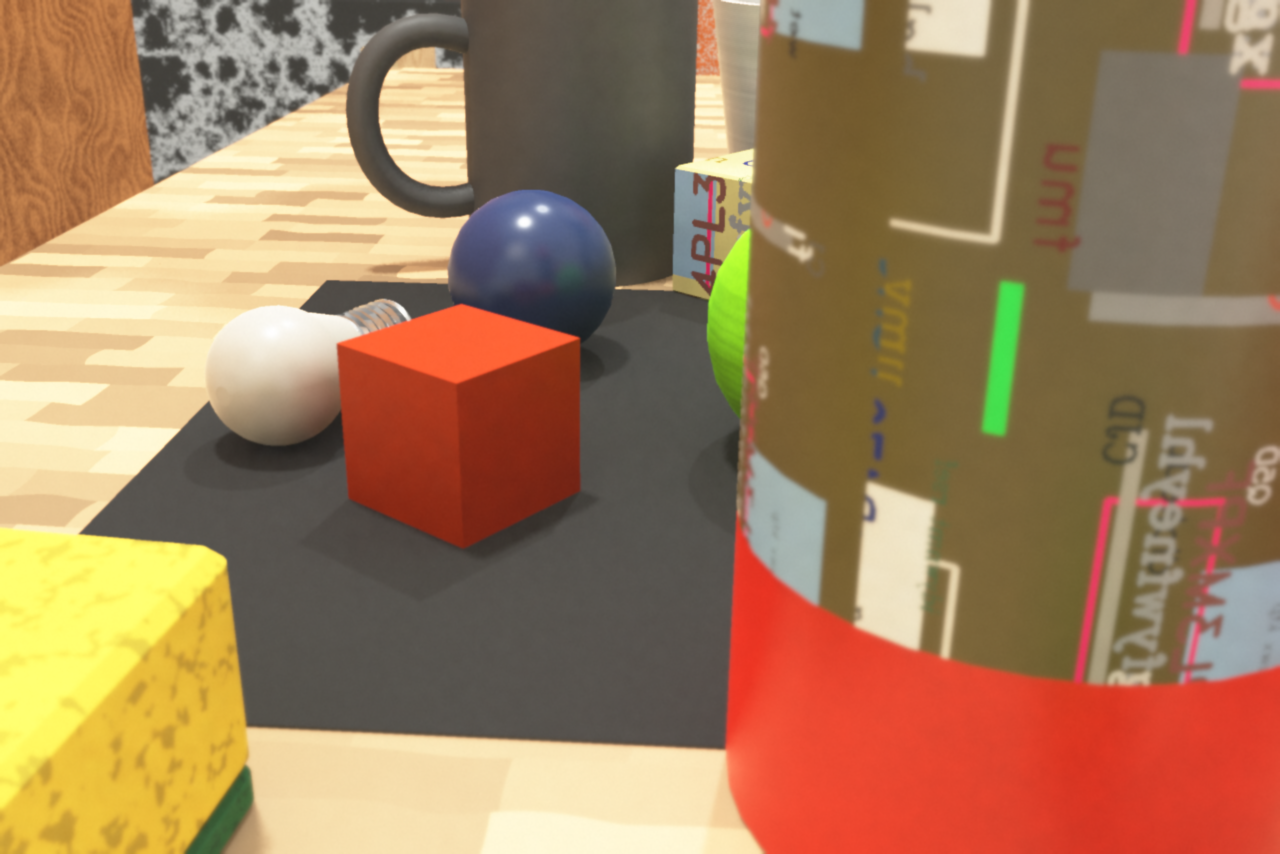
In this image, the depth of the spot at pixel column 986, row 126 is roughly 121 millimetres.
Seen from the camera, of the ball at column 535, row 263 and the mug at column 553, row 113 the further one is the mug.
The real-world distance between the ball at column 535, row 263 and the bulb at column 285, row 368 is approximately 71 millimetres.
